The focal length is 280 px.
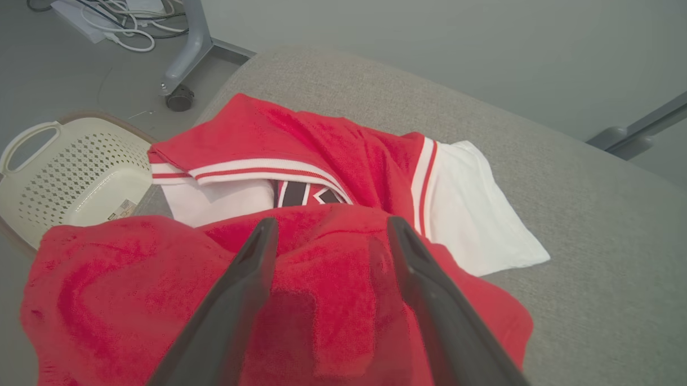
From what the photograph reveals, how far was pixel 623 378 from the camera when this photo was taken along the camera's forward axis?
0.200 m

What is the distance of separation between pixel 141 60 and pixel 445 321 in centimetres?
91.3

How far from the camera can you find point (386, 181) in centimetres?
20.1

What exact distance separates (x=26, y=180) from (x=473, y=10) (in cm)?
79.2

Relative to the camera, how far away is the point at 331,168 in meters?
0.195

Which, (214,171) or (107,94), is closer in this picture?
(214,171)

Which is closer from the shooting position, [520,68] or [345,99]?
[345,99]

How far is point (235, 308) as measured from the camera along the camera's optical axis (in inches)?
2.73

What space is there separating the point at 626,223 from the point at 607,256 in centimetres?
5.9

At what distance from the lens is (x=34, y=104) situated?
0.601m

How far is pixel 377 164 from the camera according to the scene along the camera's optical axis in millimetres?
207

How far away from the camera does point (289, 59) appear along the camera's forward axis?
1.021ft

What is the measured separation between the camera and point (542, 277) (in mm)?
224

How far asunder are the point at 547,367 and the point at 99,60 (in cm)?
102.1

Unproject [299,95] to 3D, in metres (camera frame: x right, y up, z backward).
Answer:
(-0.043, 0.097, -0.274)

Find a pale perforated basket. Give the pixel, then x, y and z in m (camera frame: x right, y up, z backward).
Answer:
(62, 175), at (-0.509, 0.032, -0.475)

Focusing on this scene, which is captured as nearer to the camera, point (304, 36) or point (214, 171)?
point (214, 171)

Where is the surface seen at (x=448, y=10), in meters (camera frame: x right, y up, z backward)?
(0.177, 0.308, -0.457)
